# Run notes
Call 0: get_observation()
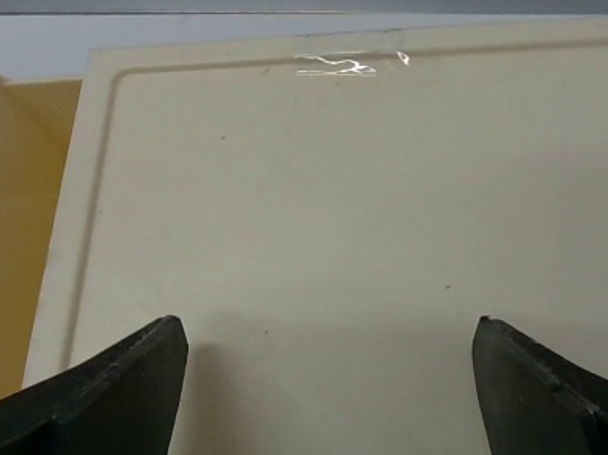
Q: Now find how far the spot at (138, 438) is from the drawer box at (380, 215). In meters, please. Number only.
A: 0.083
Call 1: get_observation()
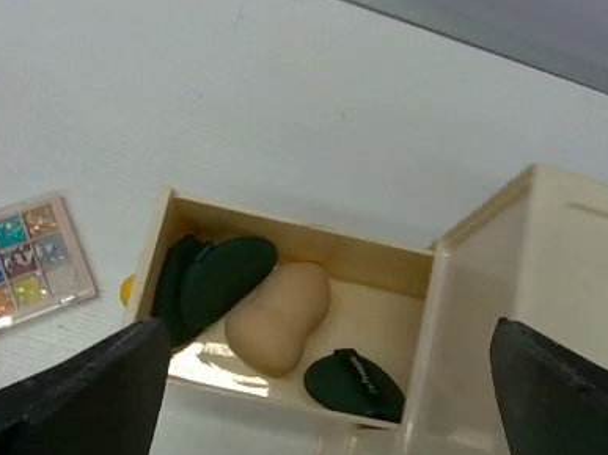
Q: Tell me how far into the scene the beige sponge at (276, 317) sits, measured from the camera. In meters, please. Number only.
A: 0.270
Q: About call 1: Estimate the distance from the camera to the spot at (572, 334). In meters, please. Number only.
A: 0.164
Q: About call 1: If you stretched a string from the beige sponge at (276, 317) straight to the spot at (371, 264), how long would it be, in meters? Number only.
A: 0.049
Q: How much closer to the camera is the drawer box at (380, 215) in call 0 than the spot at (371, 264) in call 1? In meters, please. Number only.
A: 0.115
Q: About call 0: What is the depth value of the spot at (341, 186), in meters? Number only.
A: 0.170
